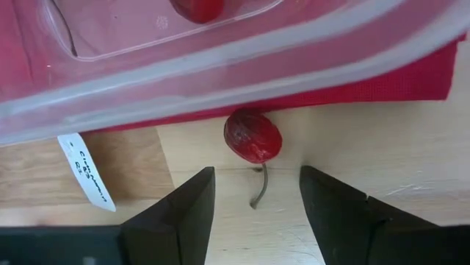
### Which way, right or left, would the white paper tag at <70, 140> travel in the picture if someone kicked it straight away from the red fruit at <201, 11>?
Left

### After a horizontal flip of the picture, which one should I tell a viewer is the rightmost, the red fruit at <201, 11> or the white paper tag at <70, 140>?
The white paper tag

